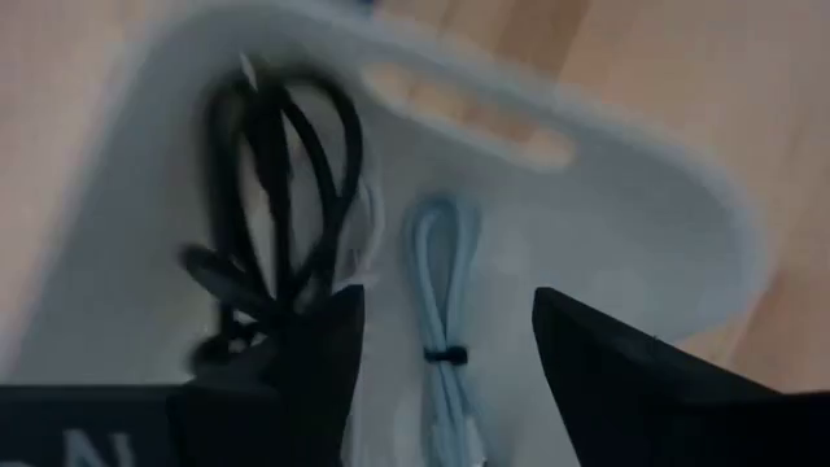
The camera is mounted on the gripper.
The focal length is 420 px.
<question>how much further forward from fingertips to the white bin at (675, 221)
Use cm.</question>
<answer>5.6</answer>
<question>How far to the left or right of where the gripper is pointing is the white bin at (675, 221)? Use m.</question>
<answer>right 0.088</answer>
